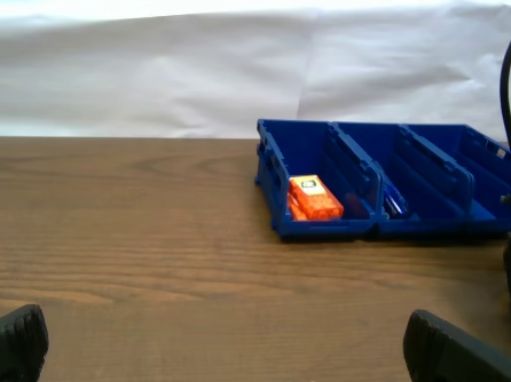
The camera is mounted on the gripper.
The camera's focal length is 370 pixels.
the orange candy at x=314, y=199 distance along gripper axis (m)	0.283
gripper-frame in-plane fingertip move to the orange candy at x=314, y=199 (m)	0.083 to the right; 0.106 down
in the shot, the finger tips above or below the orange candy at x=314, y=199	below
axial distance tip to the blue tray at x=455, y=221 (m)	0.280
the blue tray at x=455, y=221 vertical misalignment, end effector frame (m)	0.125 down
